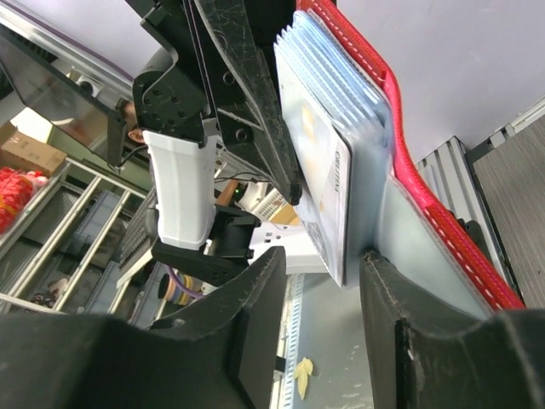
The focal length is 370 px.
<question>To center the gripper on the red cover at (481, 272), go left or right? Tell me briefly.</question>
<answer>Right, no doubt.</answer>
